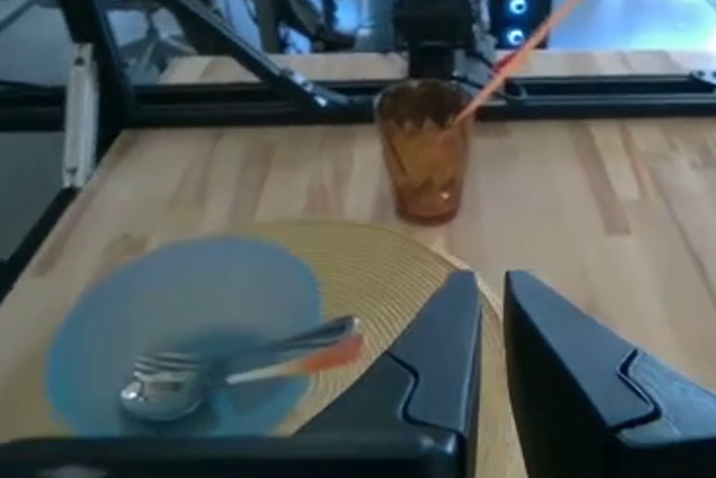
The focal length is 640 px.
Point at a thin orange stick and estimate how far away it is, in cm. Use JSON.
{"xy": [478, 100], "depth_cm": 55.2}
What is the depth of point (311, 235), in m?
0.575
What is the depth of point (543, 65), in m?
0.817
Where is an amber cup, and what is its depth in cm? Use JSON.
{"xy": [418, 104], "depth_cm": 56.3}
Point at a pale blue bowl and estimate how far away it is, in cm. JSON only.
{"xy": [215, 295], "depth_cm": 47.2}
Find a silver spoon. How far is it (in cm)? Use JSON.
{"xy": [162, 395], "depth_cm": 42.2}
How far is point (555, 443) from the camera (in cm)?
8.3
